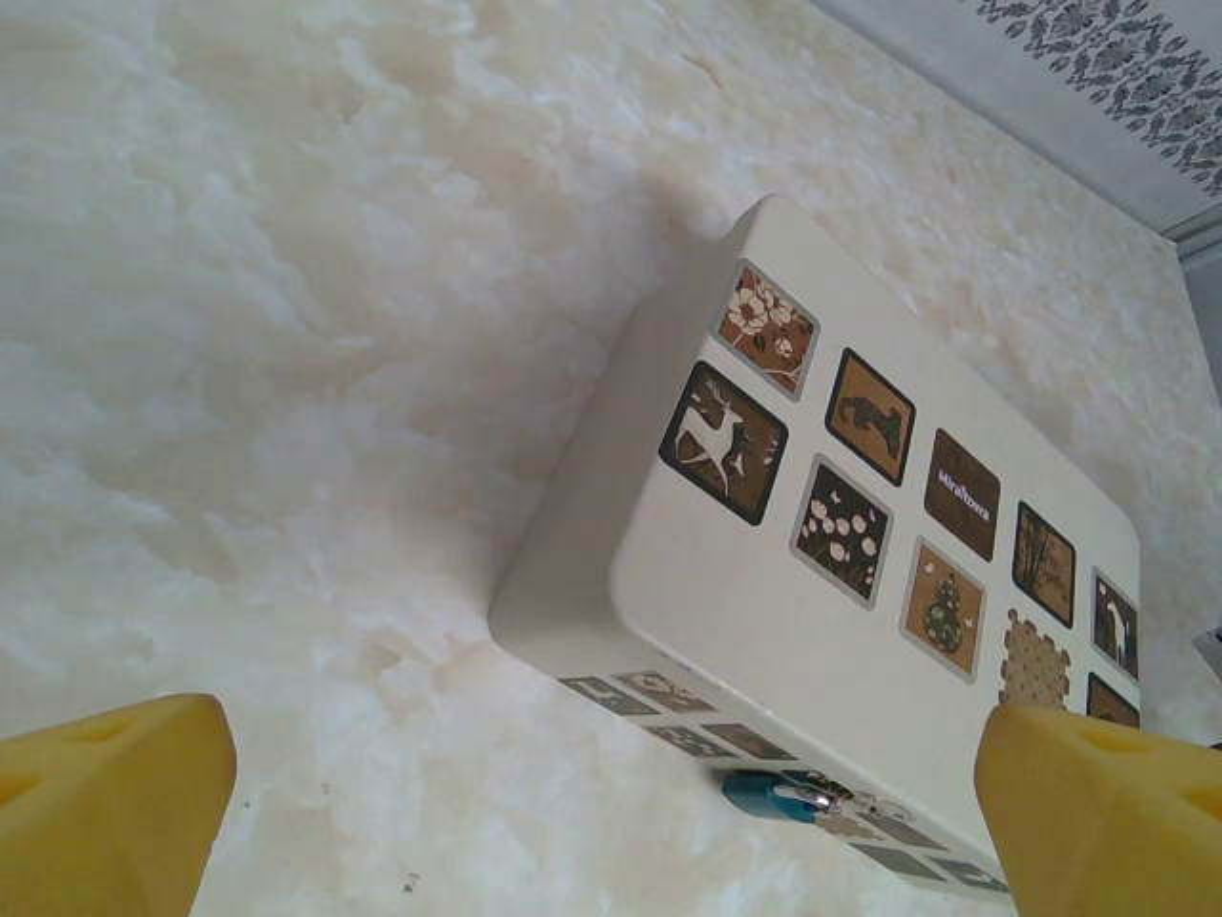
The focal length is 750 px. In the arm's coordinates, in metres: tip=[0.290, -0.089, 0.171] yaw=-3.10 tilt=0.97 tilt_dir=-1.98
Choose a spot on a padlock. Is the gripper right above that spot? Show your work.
Padlock: at (779, 795)
Where the gripper would land: (310, 751)
Gap right in the picture: about 0.146 m
Gap up in the picture: about -0.012 m
Picture right, in the arm's axes = (cos(yaw), sin(yaw)) = (cos(-3.10), sin(-3.10)) = (-0.999, -0.042)
Picture up, in the arm's axes = (-sin(yaw), cos(yaw)) = (0.042, -0.999)
Move = gap right * picture right + gap up * picture up = 0.146 * (-0.999, -0.042) + (-0.012) * (0.042, -0.999) = (-0.146, 0.006) m
New position = tip + move = (0.290, -0.089) + (-0.146, 0.006) = (0.144, -0.083) m
Length of the move = sqrt((-0.146)^2 + 0.006^2) = 0.146 m
Lined up (within 0.02 m)? 0.146 >= 0.02, so no
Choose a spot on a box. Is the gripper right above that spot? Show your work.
Box: at (898, 633)
Where the gripper would land: (310, 751)
Gap right in the picture: about 0.156 m
Gap up in the picture: about 0.037 m
Picture right, in the arm's axes = (cos(yaw), sin(yaw)) = (cos(-3.10), sin(-3.10)) = (-0.999, -0.042)
Picture up, in the arm's axes = (-sin(yaw), cos(yaw)) = (0.042, -0.999)
Move = gap right * picture right + gap up * picture up = 0.156 * (-0.999, -0.042) + 0.037 * (0.042, -0.999) = (-0.154, -0.044) m
New position = tip + move = (0.290, -0.089) + (-0.154, -0.044) = (0.136, -0.133) m
Length of the move = sqrt((-0.154)^2 + (-0.044)^2) = 0.160 m
Lined up (within 0.02 m)? 0.160 >= 0.02, so no
